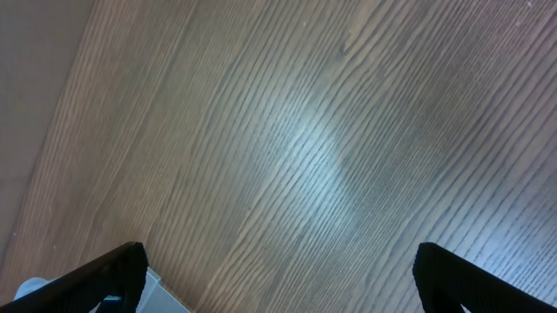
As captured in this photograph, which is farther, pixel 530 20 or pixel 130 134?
pixel 130 134

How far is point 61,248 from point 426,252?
23.12 inches

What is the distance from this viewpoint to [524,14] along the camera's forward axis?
27.6 centimetres

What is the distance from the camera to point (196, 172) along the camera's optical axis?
394 millimetres

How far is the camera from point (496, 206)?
292 millimetres

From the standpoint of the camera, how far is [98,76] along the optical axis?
434mm

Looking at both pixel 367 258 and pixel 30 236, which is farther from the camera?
pixel 30 236

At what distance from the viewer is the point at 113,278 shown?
79mm

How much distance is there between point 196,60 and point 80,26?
213 millimetres

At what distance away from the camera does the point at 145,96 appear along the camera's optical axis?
1.348 feet

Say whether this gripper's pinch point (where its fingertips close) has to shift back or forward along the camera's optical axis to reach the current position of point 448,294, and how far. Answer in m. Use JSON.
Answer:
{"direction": "back", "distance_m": 0.019}

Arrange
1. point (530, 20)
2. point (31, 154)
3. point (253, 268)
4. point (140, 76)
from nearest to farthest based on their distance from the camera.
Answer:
point (530, 20), point (253, 268), point (140, 76), point (31, 154)

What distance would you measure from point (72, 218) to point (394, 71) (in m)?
0.537

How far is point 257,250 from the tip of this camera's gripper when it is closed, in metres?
0.295

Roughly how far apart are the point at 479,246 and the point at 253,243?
0.853 ft

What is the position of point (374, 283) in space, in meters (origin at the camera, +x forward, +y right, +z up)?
(0.333, 0.117, -0.152)

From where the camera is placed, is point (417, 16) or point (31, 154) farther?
point (31, 154)

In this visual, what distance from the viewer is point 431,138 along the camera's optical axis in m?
0.306

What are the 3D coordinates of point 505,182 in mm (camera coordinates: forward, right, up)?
(289, 237, -28)

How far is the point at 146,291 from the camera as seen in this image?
1.412ft

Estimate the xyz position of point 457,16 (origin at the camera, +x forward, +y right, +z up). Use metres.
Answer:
(0.292, 0.189, 0.146)

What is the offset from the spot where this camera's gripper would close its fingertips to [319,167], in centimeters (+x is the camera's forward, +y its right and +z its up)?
(24.9, 5.3, 2.0)

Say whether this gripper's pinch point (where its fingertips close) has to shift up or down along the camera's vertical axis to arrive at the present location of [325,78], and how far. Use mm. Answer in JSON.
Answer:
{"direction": "up", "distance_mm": 126}

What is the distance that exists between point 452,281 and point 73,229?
0.561 m

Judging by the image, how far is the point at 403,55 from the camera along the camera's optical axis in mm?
309

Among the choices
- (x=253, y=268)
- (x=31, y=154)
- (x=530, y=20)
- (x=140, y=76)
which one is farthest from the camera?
(x=31, y=154)

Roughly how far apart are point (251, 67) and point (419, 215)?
0.873 feet
